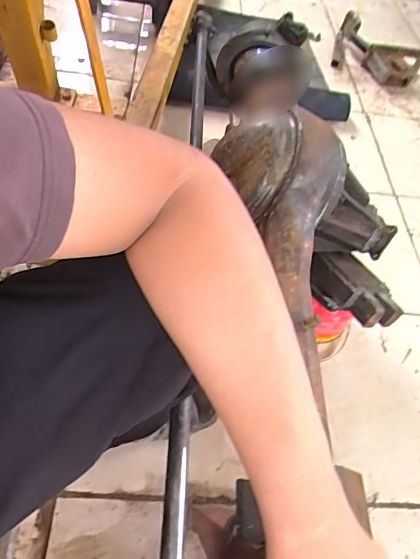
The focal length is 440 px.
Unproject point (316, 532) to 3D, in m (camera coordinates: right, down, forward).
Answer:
(0.065, 0.155, 0.284)

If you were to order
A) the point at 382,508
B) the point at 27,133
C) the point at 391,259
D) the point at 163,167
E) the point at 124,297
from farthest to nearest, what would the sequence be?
the point at 391,259 → the point at 382,508 → the point at 124,297 → the point at 163,167 → the point at 27,133

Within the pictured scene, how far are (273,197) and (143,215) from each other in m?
0.398

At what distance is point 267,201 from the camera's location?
659 mm

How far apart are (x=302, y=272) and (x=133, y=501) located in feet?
1.526

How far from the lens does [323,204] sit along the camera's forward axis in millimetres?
660

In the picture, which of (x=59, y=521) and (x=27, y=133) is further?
(x=59, y=521)

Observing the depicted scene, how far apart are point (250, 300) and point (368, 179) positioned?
96.4cm

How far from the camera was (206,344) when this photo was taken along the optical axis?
0.296m

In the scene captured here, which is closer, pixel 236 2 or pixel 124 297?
pixel 124 297

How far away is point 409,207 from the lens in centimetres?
112.0

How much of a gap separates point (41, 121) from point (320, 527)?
0.295 m

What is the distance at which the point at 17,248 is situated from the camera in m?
0.261

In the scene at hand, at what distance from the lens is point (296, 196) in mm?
643

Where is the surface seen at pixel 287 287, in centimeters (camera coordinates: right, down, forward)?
(10.5, 1.0, 60.7)

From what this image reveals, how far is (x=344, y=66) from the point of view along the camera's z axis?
4.310 ft

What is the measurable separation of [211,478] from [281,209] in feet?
1.540

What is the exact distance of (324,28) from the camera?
1339mm

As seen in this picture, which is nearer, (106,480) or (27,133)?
(27,133)

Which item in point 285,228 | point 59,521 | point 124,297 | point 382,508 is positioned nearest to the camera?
point 124,297

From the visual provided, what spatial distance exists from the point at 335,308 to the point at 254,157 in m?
0.326

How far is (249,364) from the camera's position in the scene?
296mm

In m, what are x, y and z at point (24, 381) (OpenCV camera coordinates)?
(-0.142, 0.078, 0.342)
